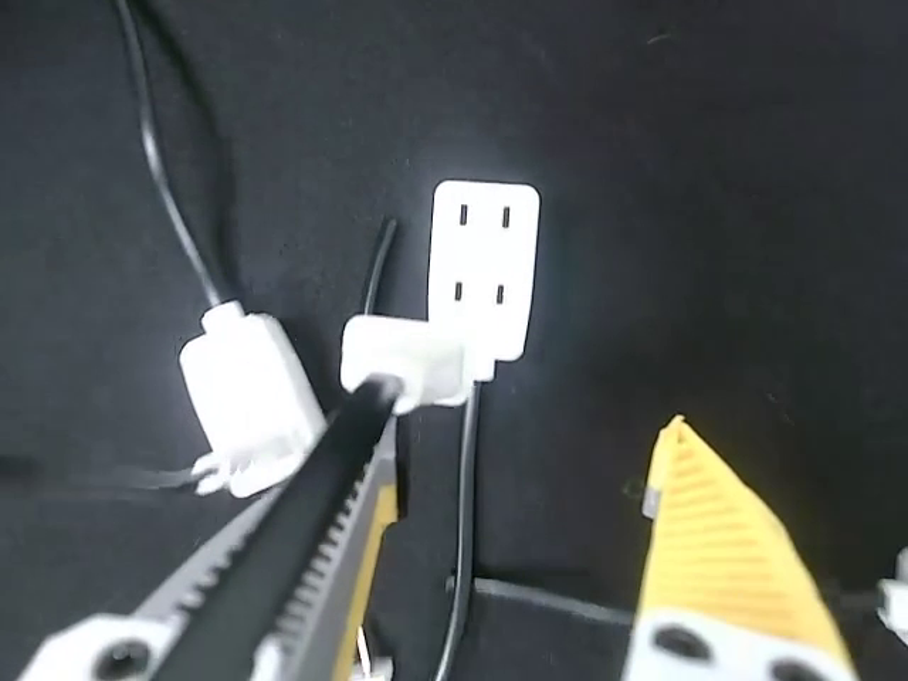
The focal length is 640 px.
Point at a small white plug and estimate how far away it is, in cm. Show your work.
Position in the image: (247, 383)
Endpoints: (192, 405), (311, 391)
Apparent size = √((311 − 192)² + (405 − 391)²) = 120 px
Actual size ≈ 3.4 cm
Depth = focal length × actual size / apparent size = 640 × 3.4 / 120 = 18.1 cm
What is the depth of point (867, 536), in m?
0.189
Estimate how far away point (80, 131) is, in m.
0.204
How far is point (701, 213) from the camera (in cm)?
18.8
